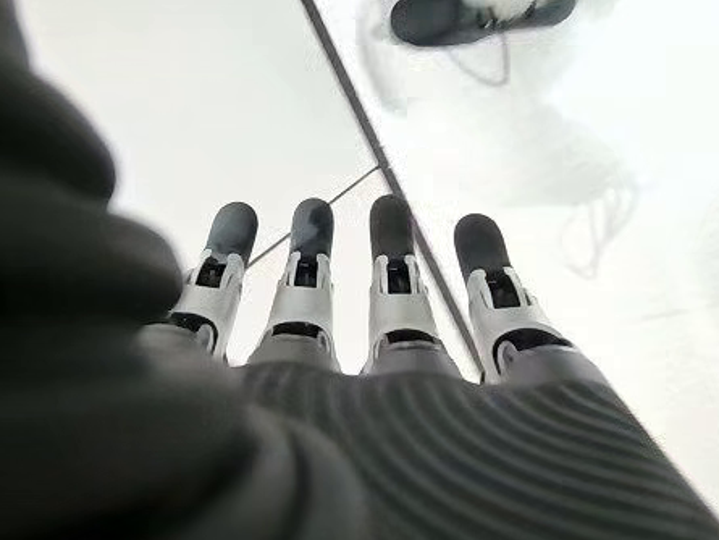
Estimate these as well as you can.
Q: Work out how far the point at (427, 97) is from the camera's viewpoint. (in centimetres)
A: Around 59.5 cm
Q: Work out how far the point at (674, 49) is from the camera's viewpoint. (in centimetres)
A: Around 47.8 cm
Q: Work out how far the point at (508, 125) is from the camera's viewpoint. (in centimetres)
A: Around 58.0 cm
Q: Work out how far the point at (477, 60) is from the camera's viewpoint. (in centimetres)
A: Around 55.2 cm
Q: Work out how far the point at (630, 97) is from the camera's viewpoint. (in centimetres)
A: Around 51.4 cm
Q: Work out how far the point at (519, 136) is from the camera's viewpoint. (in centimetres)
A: Around 58.1 cm
